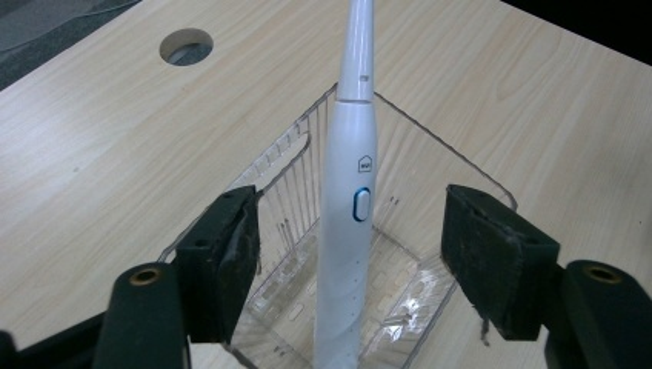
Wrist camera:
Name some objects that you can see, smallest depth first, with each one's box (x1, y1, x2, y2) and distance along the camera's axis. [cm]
- white electric toothbrush: [314, 0, 377, 369]; 14.1 cm
- clear plastic basket: [231, 86, 517, 369]; 22.0 cm

